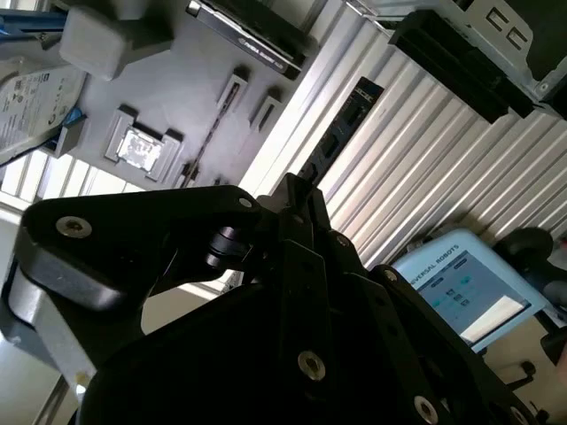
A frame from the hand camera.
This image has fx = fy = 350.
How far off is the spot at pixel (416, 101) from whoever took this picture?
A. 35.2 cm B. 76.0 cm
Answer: A.
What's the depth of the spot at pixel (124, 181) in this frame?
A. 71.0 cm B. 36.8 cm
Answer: B.
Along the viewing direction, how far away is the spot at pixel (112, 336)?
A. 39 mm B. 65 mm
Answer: B.
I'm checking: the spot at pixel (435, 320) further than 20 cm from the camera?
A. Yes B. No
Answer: B.
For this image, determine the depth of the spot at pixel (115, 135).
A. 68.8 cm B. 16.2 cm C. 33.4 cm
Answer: C.
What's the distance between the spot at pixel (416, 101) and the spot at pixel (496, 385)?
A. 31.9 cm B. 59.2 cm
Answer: A.
